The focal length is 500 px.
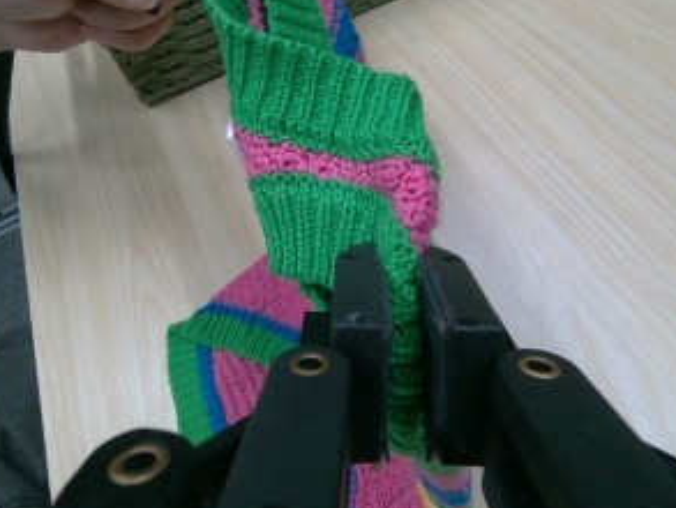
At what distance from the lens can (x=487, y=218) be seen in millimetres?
271

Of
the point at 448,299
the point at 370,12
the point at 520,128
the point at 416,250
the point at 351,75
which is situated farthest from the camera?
the point at 370,12

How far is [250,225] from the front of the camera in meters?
0.301

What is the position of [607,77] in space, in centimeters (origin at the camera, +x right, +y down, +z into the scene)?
(16.9, -11.0, 30.8)

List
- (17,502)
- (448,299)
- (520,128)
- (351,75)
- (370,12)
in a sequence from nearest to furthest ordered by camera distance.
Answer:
(448,299), (351,75), (520,128), (17,502), (370,12)

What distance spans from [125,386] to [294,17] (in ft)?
0.654

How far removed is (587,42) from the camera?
0.326 metres

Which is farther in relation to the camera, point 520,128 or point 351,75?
point 520,128

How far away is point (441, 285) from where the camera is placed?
8.7cm

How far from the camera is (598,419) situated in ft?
0.189

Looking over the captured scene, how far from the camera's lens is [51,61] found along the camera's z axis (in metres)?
0.444

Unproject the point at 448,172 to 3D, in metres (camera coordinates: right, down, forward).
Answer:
(0.065, -0.048, 0.293)

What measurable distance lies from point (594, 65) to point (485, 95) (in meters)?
0.071

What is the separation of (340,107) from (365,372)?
0.312 ft

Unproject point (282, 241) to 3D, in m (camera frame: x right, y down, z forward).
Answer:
(-0.018, -0.004, 0.165)

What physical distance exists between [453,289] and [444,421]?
0.85 inches

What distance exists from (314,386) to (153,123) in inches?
13.82

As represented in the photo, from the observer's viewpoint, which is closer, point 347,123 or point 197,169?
point 347,123

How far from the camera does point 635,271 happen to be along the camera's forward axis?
0.784ft

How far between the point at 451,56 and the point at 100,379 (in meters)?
0.299

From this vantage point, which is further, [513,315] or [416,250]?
[513,315]

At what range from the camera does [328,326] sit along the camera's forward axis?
9.2cm

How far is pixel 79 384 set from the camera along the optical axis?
266 mm
